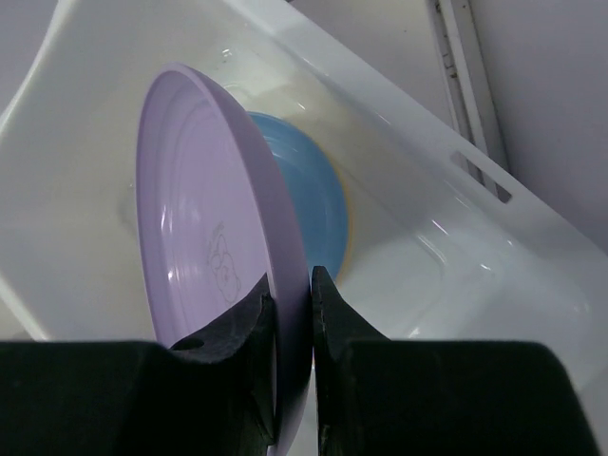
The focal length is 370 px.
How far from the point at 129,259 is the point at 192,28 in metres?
0.254

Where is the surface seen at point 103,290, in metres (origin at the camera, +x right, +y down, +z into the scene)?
(-0.206, 0.063, 0.365)

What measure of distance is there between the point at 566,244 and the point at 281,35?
20.1 centimetres

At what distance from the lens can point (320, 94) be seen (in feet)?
1.184

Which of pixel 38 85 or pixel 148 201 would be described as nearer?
pixel 148 201

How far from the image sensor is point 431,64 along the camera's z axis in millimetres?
348

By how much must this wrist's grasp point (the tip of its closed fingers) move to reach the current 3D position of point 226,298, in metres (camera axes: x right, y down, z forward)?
(-0.041, 0.021, 0.054)

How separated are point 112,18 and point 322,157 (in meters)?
0.205

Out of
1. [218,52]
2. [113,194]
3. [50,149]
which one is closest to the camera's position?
[50,149]

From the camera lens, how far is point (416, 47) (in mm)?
349

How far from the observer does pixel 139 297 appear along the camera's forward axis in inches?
15.22

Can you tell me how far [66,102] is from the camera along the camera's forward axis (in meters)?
0.322

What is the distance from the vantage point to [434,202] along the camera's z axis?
334 mm

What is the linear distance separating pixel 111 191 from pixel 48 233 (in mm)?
80

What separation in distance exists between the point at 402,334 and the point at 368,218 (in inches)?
4.52

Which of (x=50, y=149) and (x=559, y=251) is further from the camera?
(x=50, y=149)

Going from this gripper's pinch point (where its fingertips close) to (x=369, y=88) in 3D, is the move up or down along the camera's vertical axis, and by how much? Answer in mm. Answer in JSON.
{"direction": "up", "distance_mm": 98}

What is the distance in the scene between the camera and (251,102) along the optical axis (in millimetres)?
388

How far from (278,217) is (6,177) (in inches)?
13.46

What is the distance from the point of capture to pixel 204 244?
22.0cm

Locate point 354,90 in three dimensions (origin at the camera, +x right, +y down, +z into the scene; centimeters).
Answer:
(2.5, -8.0, 22.0)

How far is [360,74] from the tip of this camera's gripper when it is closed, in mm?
131

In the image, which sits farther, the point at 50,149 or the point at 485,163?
the point at 50,149

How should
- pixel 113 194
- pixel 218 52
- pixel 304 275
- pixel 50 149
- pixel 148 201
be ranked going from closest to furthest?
pixel 304 275
pixel 148 201
pixel 50 149
pixel 218 52
pixel 113 194

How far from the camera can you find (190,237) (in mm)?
230

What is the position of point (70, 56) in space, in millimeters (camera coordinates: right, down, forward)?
(-195, -137, 300)

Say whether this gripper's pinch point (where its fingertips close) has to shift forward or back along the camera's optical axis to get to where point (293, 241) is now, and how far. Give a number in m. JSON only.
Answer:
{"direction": "back", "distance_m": 0.035}
